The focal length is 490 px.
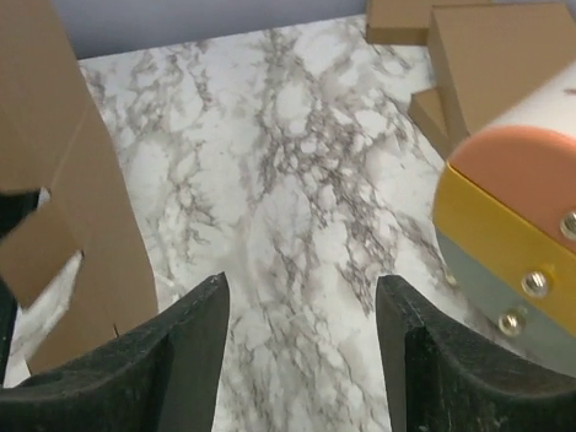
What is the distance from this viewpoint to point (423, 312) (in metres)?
0.11

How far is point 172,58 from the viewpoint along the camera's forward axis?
807 millimetres

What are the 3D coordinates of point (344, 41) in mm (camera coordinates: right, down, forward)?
(93, -286, 790)

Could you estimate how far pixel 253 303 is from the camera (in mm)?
525

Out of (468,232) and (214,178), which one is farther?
(214,178)

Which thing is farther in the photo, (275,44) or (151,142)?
(275,44)

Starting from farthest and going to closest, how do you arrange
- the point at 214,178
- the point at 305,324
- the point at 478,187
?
the point at 214,178 > the point at 305,324 > the point at 478,187

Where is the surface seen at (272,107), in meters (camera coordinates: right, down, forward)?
(-0.022, -0.158, 0.710)

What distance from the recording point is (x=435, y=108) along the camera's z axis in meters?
0.63

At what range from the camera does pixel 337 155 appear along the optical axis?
25.23 inches

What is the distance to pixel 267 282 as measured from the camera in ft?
1.77

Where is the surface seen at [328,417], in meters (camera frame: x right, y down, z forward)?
(0.038, 0.188, 0.445)

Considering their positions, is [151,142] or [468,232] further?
[151,142]

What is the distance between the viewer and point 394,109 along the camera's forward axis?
0.68 metres

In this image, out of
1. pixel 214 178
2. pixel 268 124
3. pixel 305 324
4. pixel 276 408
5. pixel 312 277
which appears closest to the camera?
pixel 276 408

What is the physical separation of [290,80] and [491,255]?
1.496 ft

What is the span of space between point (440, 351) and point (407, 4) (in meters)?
0.81

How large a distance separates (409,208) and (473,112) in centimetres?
13.2

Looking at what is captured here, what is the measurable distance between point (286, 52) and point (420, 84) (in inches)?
8.81

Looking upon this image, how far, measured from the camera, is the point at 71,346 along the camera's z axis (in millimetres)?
192

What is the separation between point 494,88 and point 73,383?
1.889 ft

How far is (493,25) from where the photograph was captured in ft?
2.04

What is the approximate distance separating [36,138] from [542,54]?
0.58 meters
